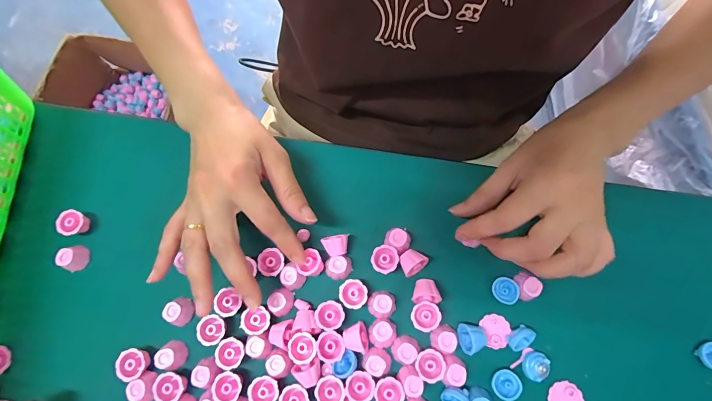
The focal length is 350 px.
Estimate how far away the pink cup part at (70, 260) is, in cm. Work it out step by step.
Edges: (54, 258), (90, 258)
Physical size ≈ 2.9 cm
Apparent size = 90 − 54 = 36 px
Depth = focal length × physical size / apparent size = 350 × 2.9 / 36 = 28.2 cm
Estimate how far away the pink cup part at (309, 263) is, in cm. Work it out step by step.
Edges: (310, 247), (309, 276)
Physical size ≈ 2.1 cm
Apparent size = √((310 − 309)² + (276 − 247)²) = 29 px
Depth = focal length × physical size / apparent size = 350 × 2.1 / 29 = 25.3 cm
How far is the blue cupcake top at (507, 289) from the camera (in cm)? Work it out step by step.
Edges: (491, 290), (519, 290)
Physical size ≈ 2.1 cm
Apparent size = 519 − 491 = 28 px
Depth = focal length × physical size / apparent size = 350 × 2.1 / 28 = 26.2 cm
